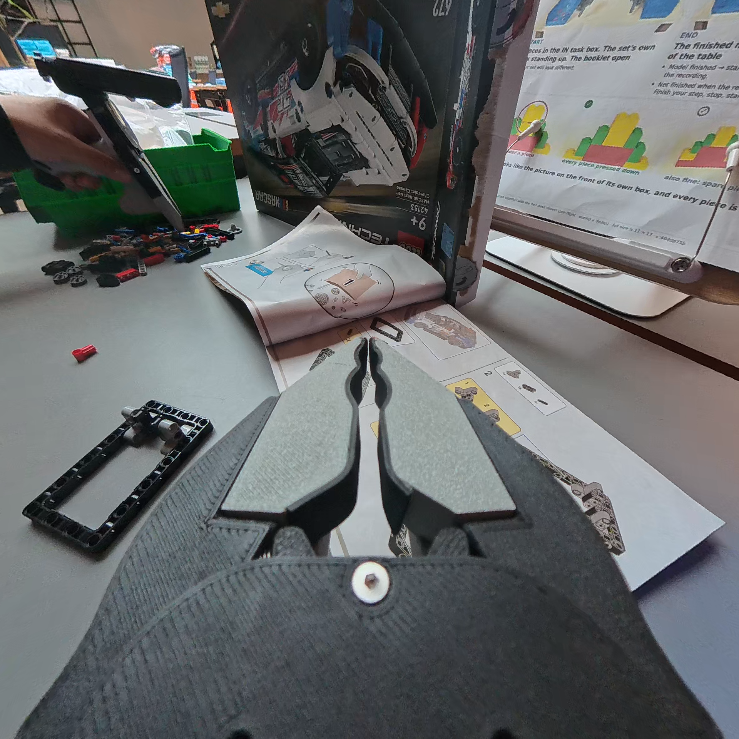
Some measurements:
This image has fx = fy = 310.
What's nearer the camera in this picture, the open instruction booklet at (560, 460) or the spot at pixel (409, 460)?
The spot at pixel (409, 460)
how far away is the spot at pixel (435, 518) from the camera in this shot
7 cm
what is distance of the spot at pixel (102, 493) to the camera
19 cm
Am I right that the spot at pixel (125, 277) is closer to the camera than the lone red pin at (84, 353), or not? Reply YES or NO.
NO
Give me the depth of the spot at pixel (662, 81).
26 cm
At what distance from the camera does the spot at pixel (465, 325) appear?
30 cm
